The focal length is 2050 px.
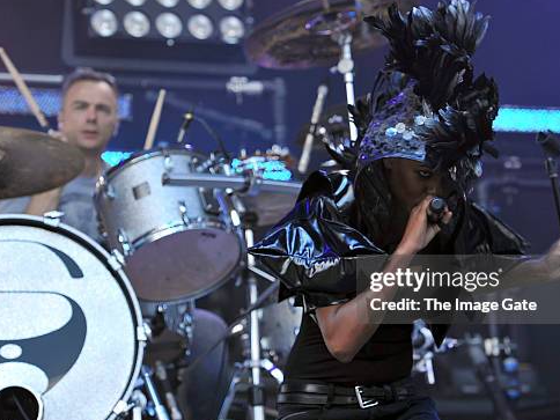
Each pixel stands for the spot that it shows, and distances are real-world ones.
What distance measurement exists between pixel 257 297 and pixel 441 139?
15.4 ft

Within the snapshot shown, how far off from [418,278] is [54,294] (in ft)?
6.49

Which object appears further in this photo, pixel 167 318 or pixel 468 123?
pixel 167 318

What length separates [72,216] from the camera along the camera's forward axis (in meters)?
10.5

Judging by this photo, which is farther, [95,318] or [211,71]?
[211,71]

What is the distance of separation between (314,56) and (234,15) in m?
2.69

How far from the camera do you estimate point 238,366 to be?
945 centimetres

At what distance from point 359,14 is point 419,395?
14.0 ft

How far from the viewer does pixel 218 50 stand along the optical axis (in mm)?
14210

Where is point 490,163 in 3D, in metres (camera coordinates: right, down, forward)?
(1.41, -0.31, 13.73)

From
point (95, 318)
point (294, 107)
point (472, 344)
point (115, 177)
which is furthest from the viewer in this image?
point (294, 107)

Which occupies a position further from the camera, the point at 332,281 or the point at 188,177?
the point at 188,177

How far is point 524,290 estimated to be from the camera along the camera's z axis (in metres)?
6.40

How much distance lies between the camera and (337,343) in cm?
572

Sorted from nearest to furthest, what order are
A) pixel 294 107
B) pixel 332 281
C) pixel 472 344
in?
pixel 332 281, pixel 472 344, pixel 294 107

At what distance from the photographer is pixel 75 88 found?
1169 centimetres

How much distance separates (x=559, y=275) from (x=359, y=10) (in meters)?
4.10

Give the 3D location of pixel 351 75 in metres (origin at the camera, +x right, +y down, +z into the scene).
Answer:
(0.36, -0.69, 10.51)

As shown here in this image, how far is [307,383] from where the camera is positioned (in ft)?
20.0

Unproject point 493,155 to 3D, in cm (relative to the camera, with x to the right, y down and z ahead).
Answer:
(67, -17, 641)

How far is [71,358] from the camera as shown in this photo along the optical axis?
7.25m

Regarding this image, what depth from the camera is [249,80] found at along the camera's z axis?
14403 mm

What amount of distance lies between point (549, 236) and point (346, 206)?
7.95 metres
